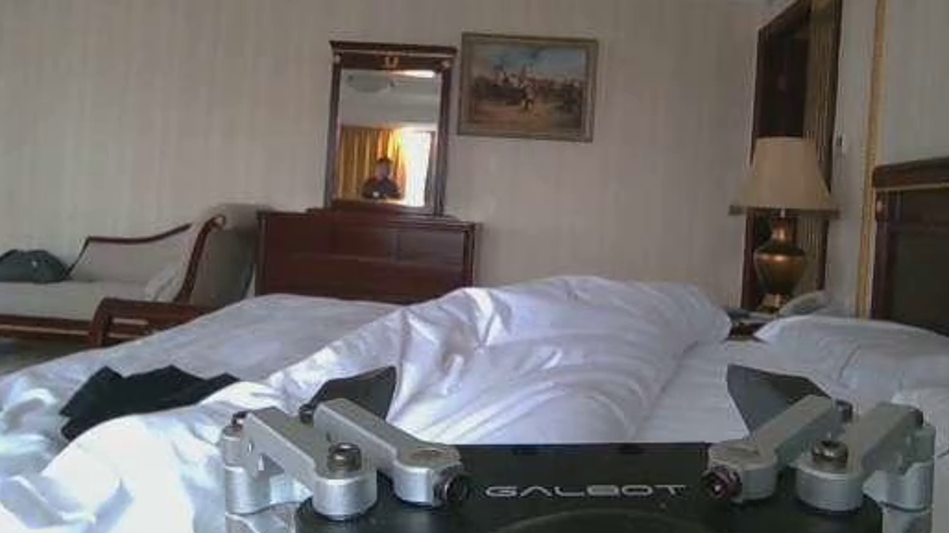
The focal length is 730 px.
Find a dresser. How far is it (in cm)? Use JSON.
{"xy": [322, 251], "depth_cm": 385.6}
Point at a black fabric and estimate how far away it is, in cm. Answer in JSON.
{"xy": [30, 268], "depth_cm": 400.3}
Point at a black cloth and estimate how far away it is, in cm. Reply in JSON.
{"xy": [108, 397], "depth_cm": 99.5}
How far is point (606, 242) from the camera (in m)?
4.289
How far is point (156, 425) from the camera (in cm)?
58.8
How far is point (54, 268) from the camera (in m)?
4.109
